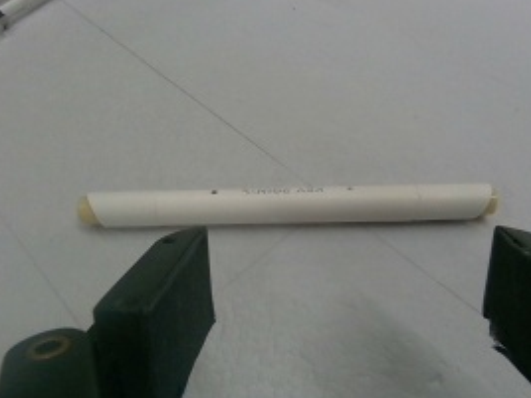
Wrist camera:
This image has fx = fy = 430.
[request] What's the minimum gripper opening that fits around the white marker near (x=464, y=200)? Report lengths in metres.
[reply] 0.013 m
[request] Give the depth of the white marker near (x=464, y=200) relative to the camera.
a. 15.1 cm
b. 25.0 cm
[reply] a.
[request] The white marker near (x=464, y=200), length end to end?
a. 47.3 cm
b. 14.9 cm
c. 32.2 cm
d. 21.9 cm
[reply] b.
